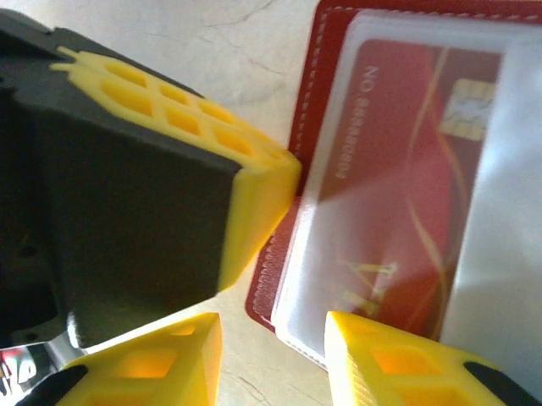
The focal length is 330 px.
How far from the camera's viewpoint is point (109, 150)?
52mm

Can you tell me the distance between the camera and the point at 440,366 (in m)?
0.062

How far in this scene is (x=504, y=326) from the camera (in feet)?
0.225

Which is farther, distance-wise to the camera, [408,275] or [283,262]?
[283,262]

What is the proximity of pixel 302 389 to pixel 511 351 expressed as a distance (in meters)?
0.070

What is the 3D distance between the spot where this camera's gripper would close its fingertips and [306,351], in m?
0.016

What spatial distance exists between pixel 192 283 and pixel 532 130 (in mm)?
76

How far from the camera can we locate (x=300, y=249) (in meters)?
0.098

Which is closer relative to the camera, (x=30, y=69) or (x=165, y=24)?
(x=30, y=69)

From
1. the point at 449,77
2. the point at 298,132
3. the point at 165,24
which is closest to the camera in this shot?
the point at 449,77

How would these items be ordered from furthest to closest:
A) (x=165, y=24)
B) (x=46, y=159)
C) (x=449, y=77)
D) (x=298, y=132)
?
(x=165, y=24) → (x=298, y=132) → (x=449, y=77) → (x=46, y=159)

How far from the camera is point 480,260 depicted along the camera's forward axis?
7.0cm

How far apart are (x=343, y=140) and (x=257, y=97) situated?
3.9 centimetres

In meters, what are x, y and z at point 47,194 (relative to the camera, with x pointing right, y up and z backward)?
(-0.035, 0.002, -0.053)

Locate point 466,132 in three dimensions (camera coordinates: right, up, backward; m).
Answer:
(0.042, 0.015, -0.069)

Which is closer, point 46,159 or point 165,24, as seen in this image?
point 46,159

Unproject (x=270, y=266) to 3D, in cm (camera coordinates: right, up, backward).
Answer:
(0.1, -2.1, -11.2)

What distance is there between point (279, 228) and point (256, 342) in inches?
1.94

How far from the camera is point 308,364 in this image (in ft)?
0.371

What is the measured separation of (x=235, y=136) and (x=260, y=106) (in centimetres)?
3.4

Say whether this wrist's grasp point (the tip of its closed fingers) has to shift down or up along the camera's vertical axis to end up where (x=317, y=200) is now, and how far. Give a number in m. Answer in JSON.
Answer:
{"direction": "up", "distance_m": 0.036}

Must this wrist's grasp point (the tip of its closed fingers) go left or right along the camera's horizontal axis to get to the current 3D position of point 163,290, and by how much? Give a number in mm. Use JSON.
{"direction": "left", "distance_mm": 25}

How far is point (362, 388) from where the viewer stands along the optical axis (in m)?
0.059

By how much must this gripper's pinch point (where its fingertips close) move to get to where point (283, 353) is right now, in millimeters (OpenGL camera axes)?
(4, -19, -26)

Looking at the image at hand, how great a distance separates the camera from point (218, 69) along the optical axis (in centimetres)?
12.0

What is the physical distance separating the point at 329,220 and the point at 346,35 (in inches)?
1.91

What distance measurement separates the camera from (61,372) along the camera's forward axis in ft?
0.203
